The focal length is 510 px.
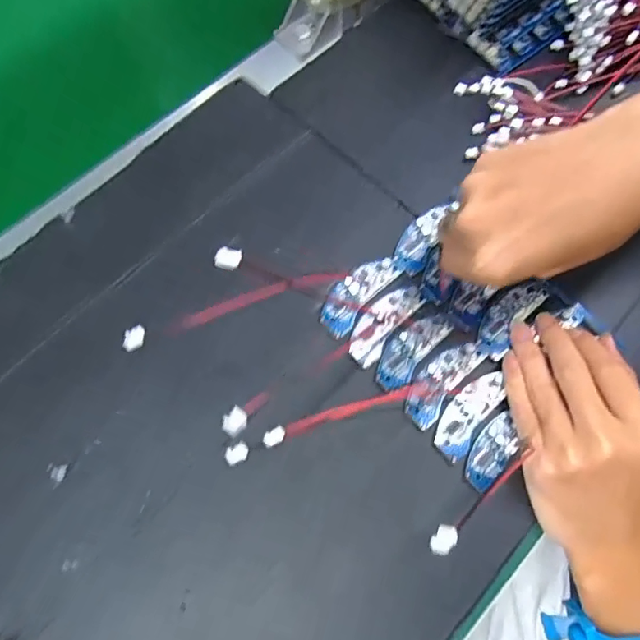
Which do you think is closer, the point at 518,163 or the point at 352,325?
the point at 518,163

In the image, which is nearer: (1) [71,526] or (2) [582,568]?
(2) [582,568]

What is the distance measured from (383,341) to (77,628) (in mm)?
228

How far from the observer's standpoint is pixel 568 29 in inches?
15.88

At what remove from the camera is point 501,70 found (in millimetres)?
393

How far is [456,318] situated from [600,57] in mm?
246

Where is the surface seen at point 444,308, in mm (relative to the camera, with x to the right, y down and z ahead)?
(83, -8, 329)

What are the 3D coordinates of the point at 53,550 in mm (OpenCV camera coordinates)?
(-146, 129, 306)

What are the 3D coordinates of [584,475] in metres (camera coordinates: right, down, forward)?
(0.138, 0.081, 0.251)

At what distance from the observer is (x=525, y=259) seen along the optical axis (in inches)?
9.50

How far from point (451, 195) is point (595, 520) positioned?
9.02 inches

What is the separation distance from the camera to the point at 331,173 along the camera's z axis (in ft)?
1.225

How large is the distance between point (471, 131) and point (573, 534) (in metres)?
0.289

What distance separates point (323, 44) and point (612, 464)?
36.4 centimetres

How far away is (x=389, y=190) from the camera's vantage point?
367 mm

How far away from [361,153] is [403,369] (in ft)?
0.555

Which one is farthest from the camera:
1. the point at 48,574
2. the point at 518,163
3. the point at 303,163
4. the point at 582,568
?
the point at 303,163

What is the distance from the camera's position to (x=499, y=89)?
1.214ft

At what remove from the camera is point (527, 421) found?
11.13 inches

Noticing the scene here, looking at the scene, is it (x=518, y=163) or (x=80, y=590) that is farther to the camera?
(x=80, y=590)

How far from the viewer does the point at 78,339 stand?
0.339 meters

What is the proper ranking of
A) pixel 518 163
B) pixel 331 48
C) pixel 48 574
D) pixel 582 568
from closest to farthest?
pixel 518 163 → pixel 582 568 → pixel 48 574 → pixel 331 48

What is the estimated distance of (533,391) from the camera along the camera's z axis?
0.287m
